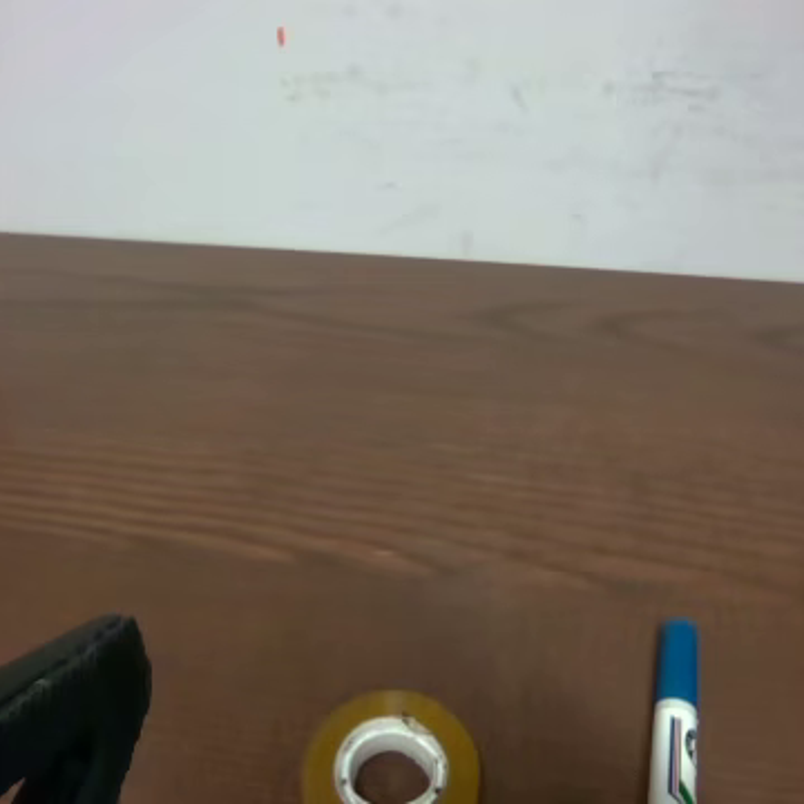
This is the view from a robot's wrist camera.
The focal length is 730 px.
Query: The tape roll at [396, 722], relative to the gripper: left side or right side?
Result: Going by the photo, left.
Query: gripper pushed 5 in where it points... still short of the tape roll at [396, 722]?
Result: No.
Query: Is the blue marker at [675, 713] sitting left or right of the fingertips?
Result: My answer: right.
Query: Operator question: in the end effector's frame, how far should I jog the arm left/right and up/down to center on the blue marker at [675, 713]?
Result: Move 6.8 cm to the right and 13.3 cm down.
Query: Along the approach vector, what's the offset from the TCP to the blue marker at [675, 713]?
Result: 10.6 cm along the approach axis.
